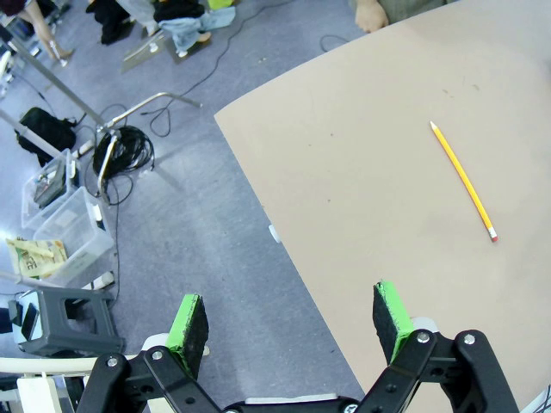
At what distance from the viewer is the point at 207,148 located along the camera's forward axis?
1.553 m

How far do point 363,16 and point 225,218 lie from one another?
1.006 meters

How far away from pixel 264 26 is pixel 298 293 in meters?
1.652

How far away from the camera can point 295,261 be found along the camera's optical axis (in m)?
0.363

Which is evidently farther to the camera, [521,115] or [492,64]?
[492,64]

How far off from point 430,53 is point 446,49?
35 mm

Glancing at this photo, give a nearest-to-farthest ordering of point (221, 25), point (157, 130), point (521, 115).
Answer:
1. point (521, 115)
2. point (157, 130)
3. point (221, 25)

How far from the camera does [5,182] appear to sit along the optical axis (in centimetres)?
208.7

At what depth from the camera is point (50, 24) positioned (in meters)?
3.078

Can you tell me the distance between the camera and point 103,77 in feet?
6.872

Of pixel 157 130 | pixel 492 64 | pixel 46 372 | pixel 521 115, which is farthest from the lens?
pixel 157 130

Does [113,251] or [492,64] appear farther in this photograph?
[113,251]

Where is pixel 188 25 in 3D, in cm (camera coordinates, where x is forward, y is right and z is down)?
(163.9, -53.3, -113.8)

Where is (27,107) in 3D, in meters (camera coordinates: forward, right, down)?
(2.413, -2.584, -1.072)

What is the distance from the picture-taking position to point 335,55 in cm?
45.7

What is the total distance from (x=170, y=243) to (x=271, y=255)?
505 millimetres

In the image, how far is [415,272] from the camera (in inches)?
12.88

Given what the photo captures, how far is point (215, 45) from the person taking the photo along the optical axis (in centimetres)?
184.1

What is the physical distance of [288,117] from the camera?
0.436 meters

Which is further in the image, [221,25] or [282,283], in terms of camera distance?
[221,25]

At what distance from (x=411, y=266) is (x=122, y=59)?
2578mm

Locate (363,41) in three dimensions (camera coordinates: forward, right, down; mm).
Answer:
(456, 149, -282)

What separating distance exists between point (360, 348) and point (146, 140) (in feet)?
5.557
